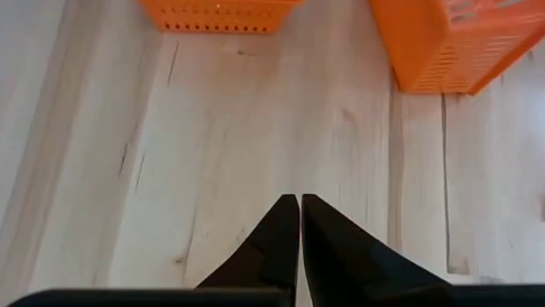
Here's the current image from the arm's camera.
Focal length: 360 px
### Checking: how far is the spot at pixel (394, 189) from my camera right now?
262 millimeters

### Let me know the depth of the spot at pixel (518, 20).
198 millimeters

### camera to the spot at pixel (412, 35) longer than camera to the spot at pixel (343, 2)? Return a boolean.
false

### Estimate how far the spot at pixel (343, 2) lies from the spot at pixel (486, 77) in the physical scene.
125 millimeters

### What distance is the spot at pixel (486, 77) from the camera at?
261 millimeters

